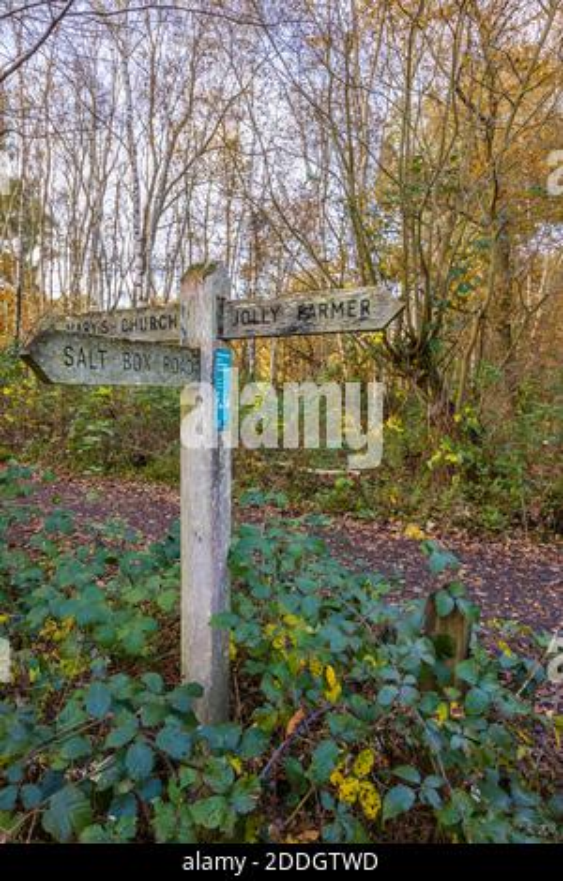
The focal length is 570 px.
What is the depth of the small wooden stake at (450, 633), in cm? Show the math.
Edges: (431, 594), (465, 659)
Real size ≈ 24.6 cm
Size in the image = √((465 − 431)² + (659 − 594)²) = 73 px
Depth = focal length × real size ÷ size in the image = 570 × 24.6 ÷ 73 = 192.1 cm
